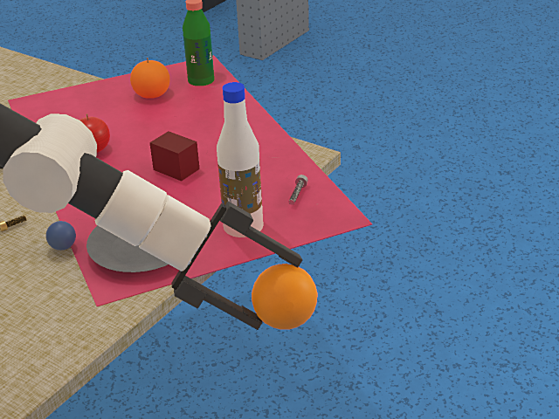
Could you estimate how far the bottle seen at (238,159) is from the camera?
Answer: 1.25 metres
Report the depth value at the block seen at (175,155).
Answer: 1.44 metres
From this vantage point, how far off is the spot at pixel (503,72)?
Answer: 3.28 metres
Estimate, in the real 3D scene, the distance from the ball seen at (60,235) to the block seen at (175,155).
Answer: 0.24 metres
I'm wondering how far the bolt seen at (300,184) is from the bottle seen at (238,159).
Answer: 0.19 metres
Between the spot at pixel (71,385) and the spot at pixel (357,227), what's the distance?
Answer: 0.48 metres
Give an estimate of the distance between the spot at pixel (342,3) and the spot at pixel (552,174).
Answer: 1.52 metres
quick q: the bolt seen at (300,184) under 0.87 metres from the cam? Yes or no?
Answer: No
